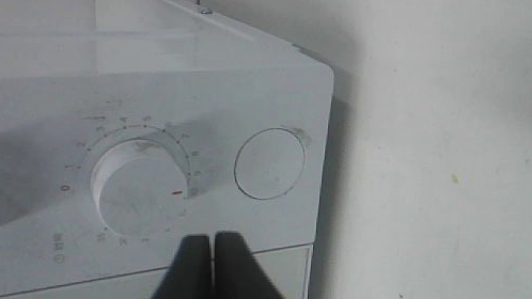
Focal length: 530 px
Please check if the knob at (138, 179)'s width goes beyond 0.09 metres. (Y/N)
N

